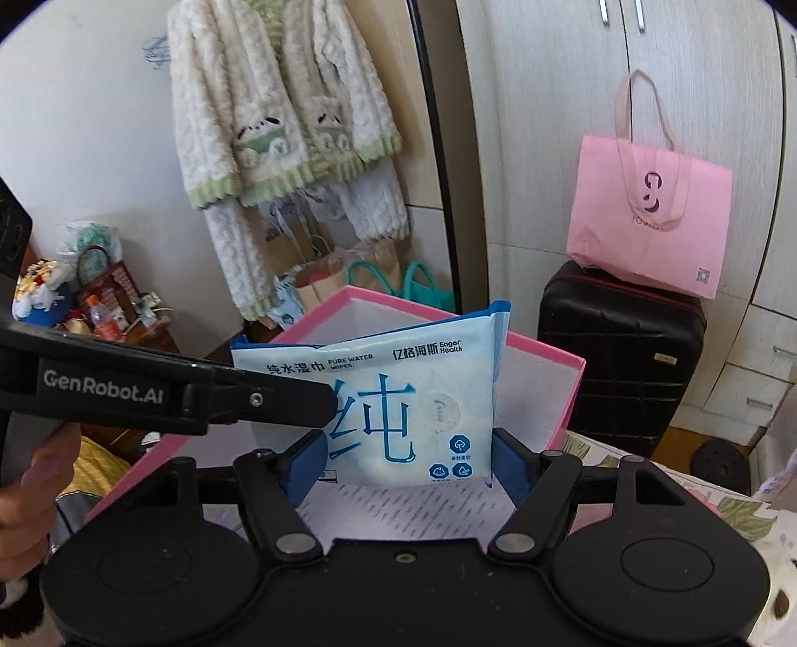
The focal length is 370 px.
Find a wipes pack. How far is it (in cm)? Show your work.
Position in the image: (416, 391)
Edges: (371, 336), (394, 486)
Size in the image = sqrt((394 - 371)**2 + (486 - 336)**2) = 152 px
True size ~ 6.1 cm
Distance from the camera = focal length * true size / size in the image = 370 * 6.1 / 152 = 14.8 cm
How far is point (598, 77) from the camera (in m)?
0.50
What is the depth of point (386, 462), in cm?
14.3
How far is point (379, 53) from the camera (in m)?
0.77
